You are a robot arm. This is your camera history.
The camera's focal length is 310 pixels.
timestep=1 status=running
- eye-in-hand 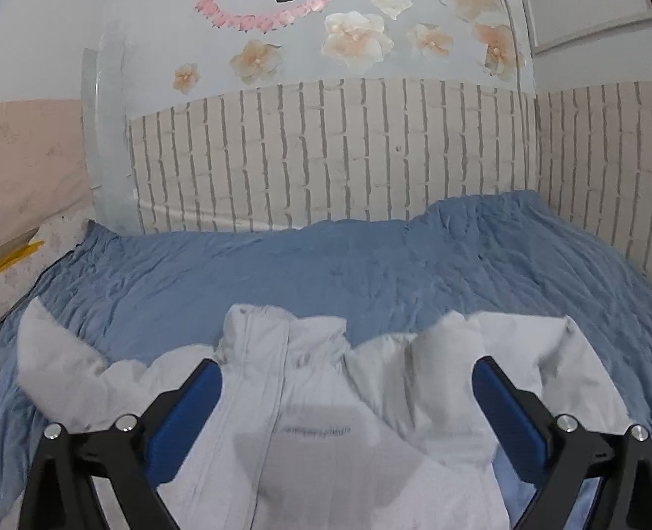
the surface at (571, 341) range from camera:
29.2 centimeters.
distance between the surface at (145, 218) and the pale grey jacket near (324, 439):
137.6 centimeters.
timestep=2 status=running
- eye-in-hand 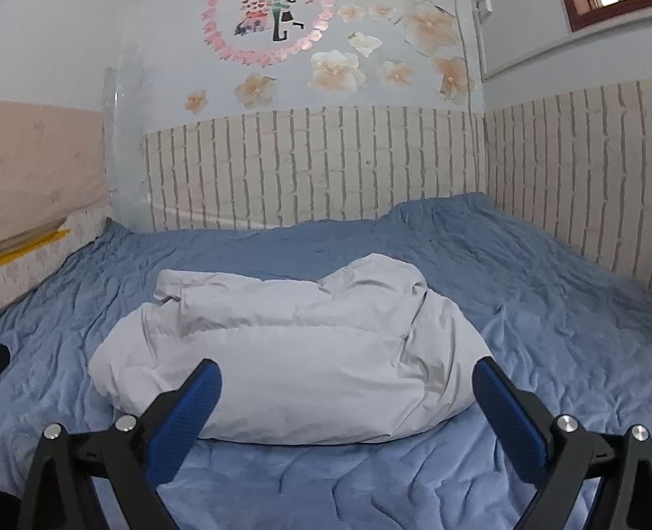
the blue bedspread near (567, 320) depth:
49.3 centimeters.
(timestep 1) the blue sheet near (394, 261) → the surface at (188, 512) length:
75.3 centimeters.
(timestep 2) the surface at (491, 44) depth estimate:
125.1 centimeters.
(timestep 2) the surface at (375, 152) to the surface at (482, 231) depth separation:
55.9 centimeters.
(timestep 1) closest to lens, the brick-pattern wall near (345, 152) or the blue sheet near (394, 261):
The blue sheet.
